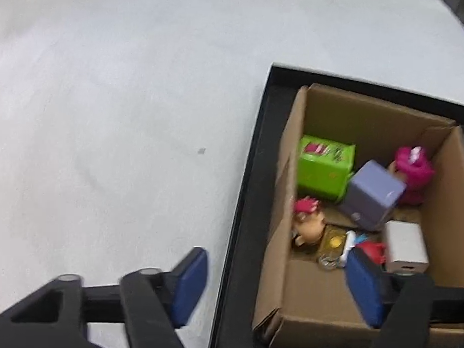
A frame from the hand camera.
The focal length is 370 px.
For a two-finger grasp, how wide is the toys in cm? A rough figure will do. Reply in plain English.
Answer:
The real width of the toys is roughly 4cm.
How far away from the viewer does the toys sit in cm? A rough figure will do. Reply in plain English.
Answer:
The distance between the lens and the toys is 32cm.
How far is it from the bed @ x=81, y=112 over to the toys @ x=358, y=202 in cm? A rough figure will do. Reply in plain English.
Answer:
A string stretched from the bed to the toys would measure 33cm.
